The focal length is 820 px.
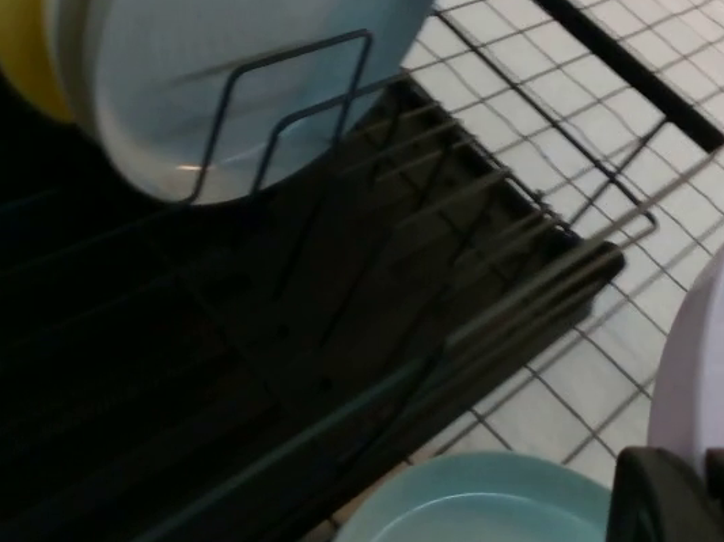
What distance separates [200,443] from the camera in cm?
32.2

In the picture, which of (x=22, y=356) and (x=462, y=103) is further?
(x=462, y=103)

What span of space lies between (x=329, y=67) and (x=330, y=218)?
0.075 metres

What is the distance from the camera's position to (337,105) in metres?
0.419

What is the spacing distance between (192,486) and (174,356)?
60mm

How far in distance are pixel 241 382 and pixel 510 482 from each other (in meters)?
0.120

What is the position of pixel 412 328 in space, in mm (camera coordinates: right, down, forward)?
(24, 27, 390)

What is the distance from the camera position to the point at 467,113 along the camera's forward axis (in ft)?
1.748

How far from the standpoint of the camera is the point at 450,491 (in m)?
0.330

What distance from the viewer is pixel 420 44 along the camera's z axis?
564 millimetres

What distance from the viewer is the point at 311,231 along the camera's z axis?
0.416 m

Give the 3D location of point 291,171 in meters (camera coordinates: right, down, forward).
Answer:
(-0.036, -0.050, 0.420)

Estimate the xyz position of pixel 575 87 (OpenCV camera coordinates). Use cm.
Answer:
(15.2, -13.0, 59.5)

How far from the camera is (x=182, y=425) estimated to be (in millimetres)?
325

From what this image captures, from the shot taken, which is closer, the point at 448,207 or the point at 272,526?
the point at 272,526

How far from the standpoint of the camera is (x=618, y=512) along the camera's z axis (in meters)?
0.115

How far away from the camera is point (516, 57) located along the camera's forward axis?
1.952 ft

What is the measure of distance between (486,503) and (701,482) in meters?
0.246

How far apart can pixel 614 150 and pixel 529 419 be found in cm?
24.6

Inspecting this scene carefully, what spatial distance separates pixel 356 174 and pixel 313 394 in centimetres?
15.2

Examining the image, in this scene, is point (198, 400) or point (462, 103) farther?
point (462, 103)
